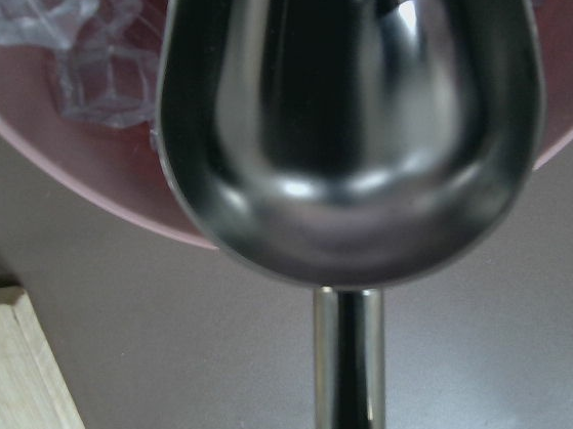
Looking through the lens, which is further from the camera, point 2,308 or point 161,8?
point 2,308

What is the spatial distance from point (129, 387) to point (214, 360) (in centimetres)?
5.3

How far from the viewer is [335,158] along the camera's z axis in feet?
0.40

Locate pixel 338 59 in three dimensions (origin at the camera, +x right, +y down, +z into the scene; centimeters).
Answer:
(1.4, -4.1, 12.4)

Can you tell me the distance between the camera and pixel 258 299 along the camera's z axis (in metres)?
0.27

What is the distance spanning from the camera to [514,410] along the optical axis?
342mm

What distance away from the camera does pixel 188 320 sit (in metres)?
0.27

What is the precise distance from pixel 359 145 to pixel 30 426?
0.26 meters

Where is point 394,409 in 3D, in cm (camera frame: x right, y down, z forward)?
(7.4, 13.4, 32.5)

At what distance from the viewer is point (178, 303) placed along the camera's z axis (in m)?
0.26

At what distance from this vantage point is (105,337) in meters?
0.27

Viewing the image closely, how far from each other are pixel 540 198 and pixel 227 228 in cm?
21.3

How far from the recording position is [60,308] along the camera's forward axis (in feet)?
0.84

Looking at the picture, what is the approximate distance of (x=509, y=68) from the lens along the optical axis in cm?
12.1

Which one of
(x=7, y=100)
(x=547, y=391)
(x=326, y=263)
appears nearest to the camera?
(x=326, y=263)

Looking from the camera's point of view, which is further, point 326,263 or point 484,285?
point 484,285

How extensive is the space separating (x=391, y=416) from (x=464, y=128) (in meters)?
0.26

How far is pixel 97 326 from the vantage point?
0.26 m

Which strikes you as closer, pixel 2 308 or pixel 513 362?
pixel 2 308

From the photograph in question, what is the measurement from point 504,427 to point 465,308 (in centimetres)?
12.6

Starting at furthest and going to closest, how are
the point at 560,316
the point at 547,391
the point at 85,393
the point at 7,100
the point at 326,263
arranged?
the point at 547,391
the point at 560,316
the point at 85,393
the point at 7,100
the point at 326,263

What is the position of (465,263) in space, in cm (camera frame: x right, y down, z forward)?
(10.6, 2.9, 27.6)

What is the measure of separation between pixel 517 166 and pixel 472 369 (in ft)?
0.77
